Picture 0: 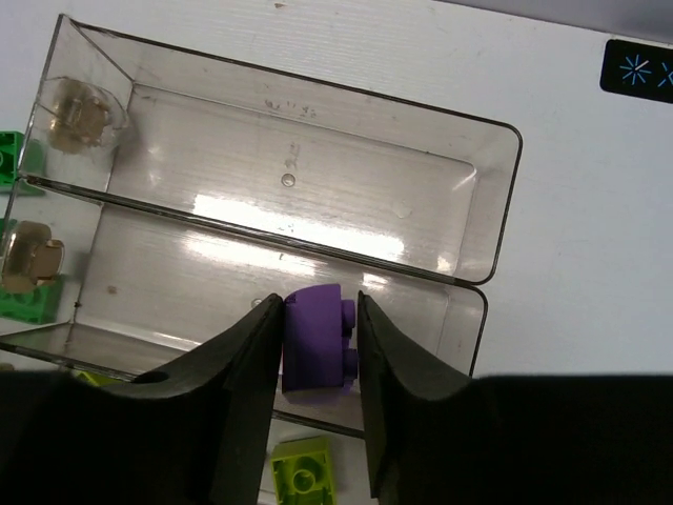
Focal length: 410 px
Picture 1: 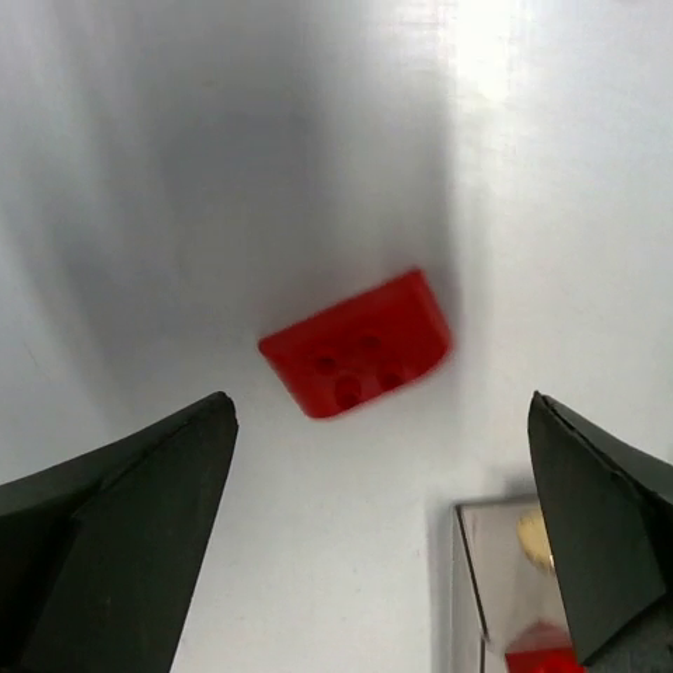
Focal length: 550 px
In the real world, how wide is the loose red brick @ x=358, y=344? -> 3.5 centimeters
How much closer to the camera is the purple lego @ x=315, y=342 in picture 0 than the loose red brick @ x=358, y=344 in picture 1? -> 5.2 centimeters
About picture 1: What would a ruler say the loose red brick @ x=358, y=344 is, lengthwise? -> 5.9 centimeters
